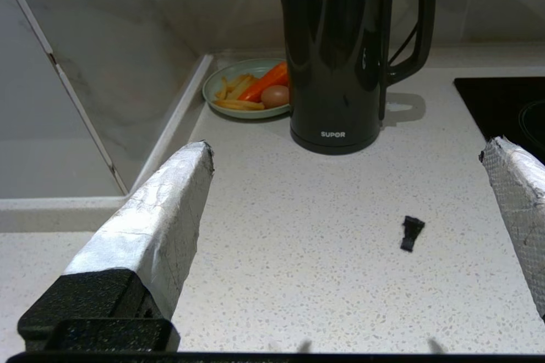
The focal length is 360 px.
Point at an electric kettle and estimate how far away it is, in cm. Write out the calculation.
Position in the image: (333, 60)
Endpoints: (286, 60), (425, 60)
Size in the image = 425 - 286 = 139 px
Actual size ≈ 18.6 cm
Distance = focal length * actual size / size in the image = 360 * 18.6 / 139 = 48.2 cm
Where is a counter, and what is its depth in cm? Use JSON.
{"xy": [305, 275], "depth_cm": 37.8}
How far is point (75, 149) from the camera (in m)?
0.370
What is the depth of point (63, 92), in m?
0.326
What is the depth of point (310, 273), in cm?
38.1
